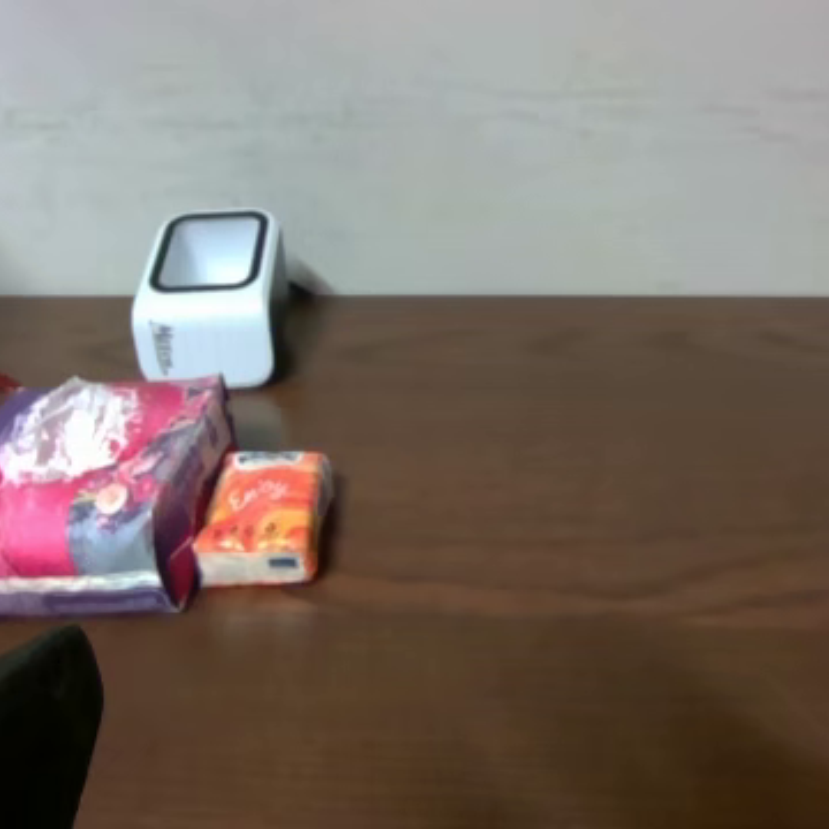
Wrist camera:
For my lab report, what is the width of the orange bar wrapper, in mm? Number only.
51
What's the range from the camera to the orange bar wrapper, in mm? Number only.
344
